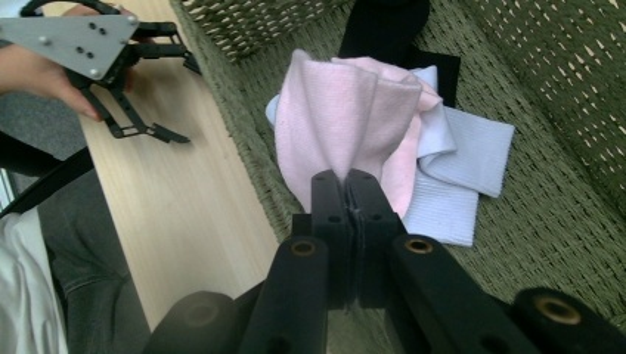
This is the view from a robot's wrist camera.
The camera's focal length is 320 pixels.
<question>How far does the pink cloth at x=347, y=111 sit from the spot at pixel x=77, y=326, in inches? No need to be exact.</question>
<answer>Just about 19 inches.</answer>
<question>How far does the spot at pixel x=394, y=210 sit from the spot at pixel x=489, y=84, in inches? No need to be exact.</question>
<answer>Just about 6 inches.</answer>
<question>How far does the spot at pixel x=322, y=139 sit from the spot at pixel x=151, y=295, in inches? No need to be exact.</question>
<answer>Just about 12 inches.</answer>
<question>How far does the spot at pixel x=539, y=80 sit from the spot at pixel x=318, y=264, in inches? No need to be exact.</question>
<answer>Just about 12 inches.</answer>
